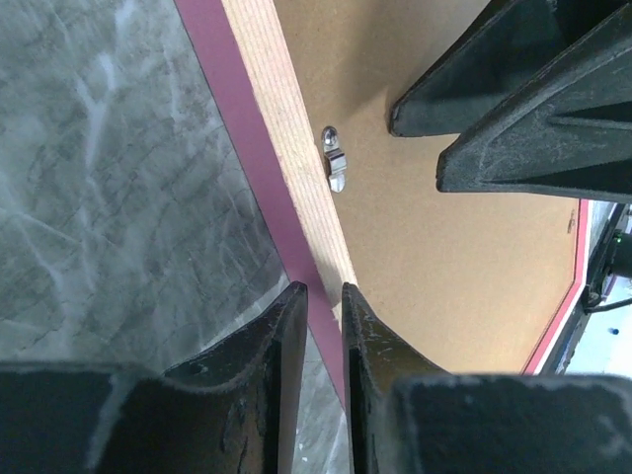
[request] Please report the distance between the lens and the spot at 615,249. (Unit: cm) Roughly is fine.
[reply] 57
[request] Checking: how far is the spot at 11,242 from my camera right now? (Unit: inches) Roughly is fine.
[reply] 4
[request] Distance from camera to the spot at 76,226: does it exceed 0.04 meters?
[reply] Yes
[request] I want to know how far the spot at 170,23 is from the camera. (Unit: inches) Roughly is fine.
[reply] 4
